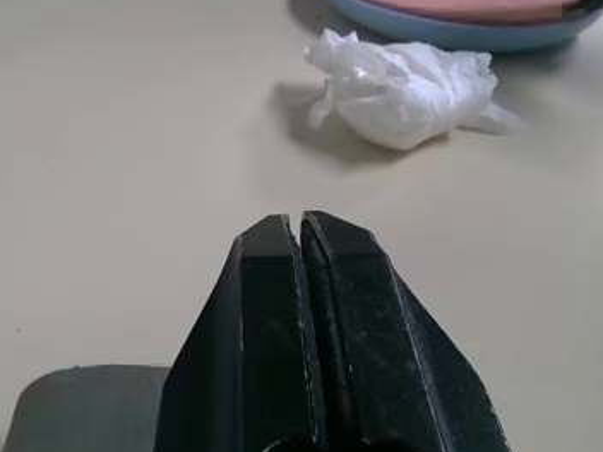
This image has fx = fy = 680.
Which is nearer to us in this shot, the surface at (423, 372) or the surface at (411, 47)? Tell me briefly.
The surface at (423, 372) is closer.
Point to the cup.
I can't see the cup here.
Tell me the distance from the viewpoint to the surface at (374, 96). Answer in cm. A rough figure will do. Tell me briefly.
About 30cm from the camera.
Give an estimate of the distance between the surface at (583, 117) and the light blue plate near (439, 26). Answer in cm. A rough figure will do. Tell me briefly.
Roughly 9cm in a straight line.
